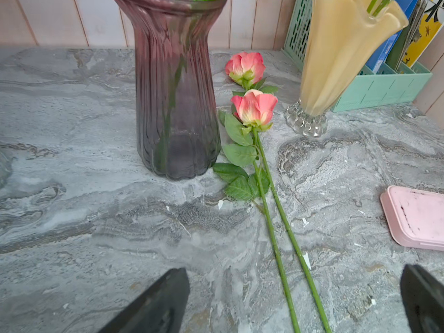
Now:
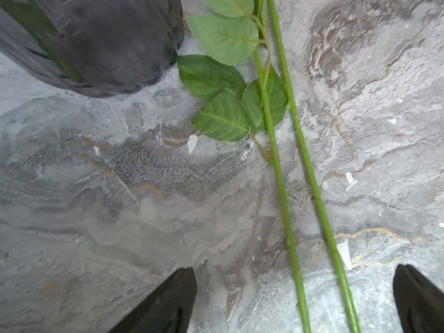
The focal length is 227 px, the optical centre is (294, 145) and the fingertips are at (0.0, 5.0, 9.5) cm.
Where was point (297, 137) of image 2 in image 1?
[275, 200]
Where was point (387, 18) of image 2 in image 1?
[313, 148]
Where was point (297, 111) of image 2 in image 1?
[274, 188]
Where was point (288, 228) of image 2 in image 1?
[275, 247]
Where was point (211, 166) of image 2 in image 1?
[231, 215]
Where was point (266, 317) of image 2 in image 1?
[266, 298]
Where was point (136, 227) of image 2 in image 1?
[189, 248]
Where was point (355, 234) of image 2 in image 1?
[311, 250]
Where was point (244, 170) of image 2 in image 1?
[249, 217]
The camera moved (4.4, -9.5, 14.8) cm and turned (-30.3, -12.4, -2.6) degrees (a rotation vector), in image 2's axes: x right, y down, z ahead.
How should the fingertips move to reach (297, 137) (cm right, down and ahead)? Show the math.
In image 1: (275, 200)
Lens distortion: small, but non-square pixels can throw off triangulation
Estimated depth ≈ 17.2 cm
Right of the camera = (x - centre x) * depth / focal length = (297 - 294) * 17.2 / 227 = 0.2 cm
Down from the camera = (y - centre y) * depth / focal length = (137 - 145) * 17.2 / 227 = -0.6 cm
Offset = (right, down, depth) - fingertips = (0.2, -0.6, 17.2) - (0.0, 5.0, 9.5) = (0.2, -5.6, 7.7) cm
Between the fingers? no
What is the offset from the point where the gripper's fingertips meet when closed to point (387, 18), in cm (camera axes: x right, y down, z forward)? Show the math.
In image 1: (313, 148)
Lens distortion: small, but non-square pixels can throw off triangulation
Estimated depth ≈ 20.4 cm
Right of the camera ≈ 8.4 cm
Down from the camera ≈ -10.7 cm
Offset = (right, down, depth) - fingertips = (8.4, -10.7, 20.4) - (0.0, 5.0, 9.5) = (8.4, -15.7, 10.9) cm
Between the fingers? no
